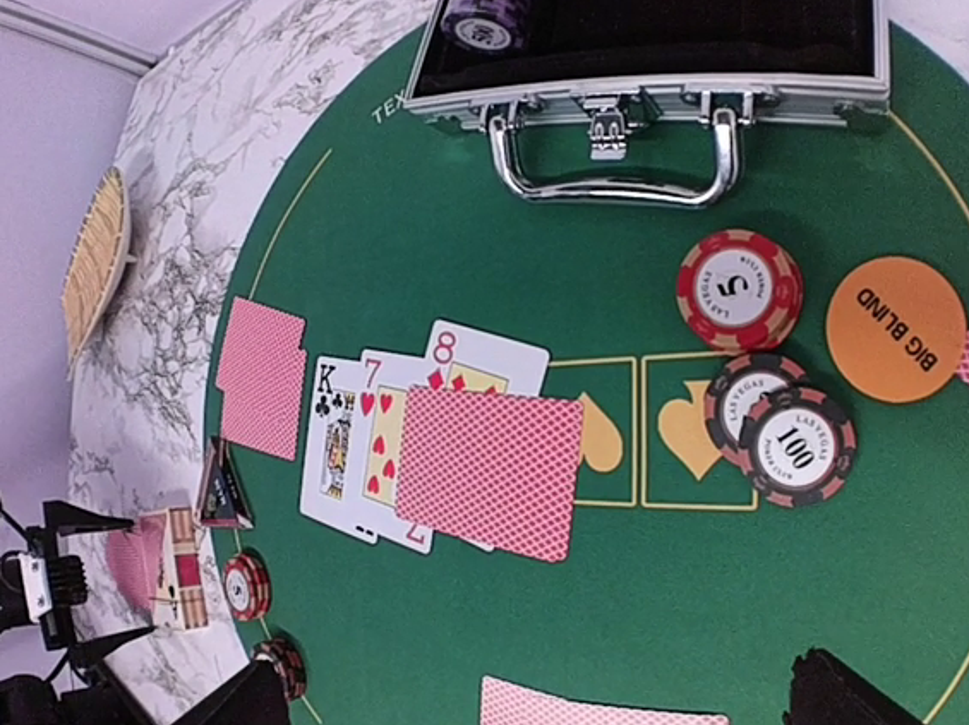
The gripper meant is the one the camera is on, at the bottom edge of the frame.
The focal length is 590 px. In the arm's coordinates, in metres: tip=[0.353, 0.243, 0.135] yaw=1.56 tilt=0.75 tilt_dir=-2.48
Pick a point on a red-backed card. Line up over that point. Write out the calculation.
Red-backed card: at (489, 461)
Going straight down, the gripper lands at: (709, 577)
Offset right in the image ≈ -0.092 m
Offset up in the image ≈ 0.044 m
Image right, in the arm's axes = (cos(yaw), sin(yaw)) = (cos(1.56), sin(1.56)) = (0.011, 1.000)
Image up, in the arm's axes = (-sin(yaw), cos(yaw)) = (-1.000, 0.011)
Move = offset right * image right + offset up * image up = -0.092 * (0.011, 1.000) + 0.044 * (-1.000, 0.011) = (-0.045, -0.092) m
Goal = tip + move = (0.353, 0.243) + (-0.045, -0.092) = (0.308, 0.151) m
Length of the move = sqrt((-0.045)^2 + (-0.092)^2) = 0.102 m
Lined up before the move (within 0.02 m)? 0.102 >= 0.02, so no
